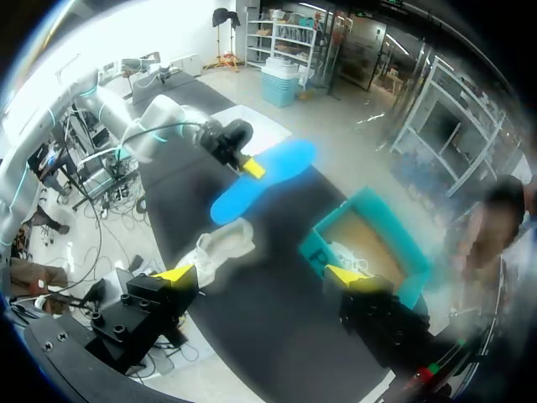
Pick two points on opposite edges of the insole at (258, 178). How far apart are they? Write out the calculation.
Physical size ≈ 25.5 cm
Edges: (210, 213), (309, 142)
Apparent size = √((309 − 210)² + (213 − 142)²) = 122 px
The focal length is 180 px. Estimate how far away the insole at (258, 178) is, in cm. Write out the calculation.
Distance from the camera = focal length × physical size / apparent size = 180 × 25.5 / 122 = 37.6 cm
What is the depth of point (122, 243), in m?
1.213
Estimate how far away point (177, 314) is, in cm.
7.4
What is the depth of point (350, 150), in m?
2.084
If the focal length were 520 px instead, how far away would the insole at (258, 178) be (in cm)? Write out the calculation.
Distance from the camera = focal length × physical size / apparent size = 520 × 25.5 / 122 = 108.7 cm
